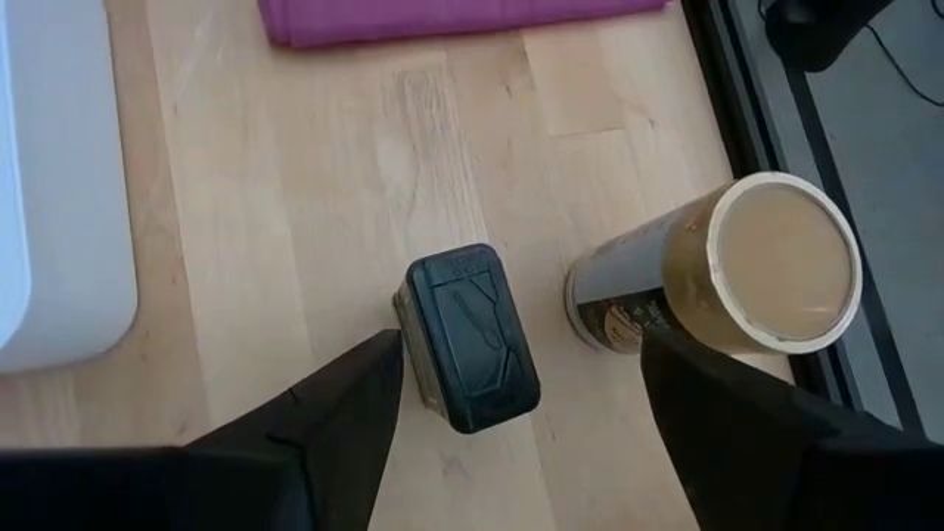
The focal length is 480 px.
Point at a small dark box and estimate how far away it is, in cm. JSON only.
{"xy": [463, 334], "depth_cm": 15.4}
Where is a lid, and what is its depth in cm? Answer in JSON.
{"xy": [785, 250], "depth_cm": 15.1}
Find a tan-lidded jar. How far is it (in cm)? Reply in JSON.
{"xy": [735, 272], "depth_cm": 14.6}
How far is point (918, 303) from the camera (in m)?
1.388
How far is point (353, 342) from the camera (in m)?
0.222
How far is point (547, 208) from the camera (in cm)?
25.4
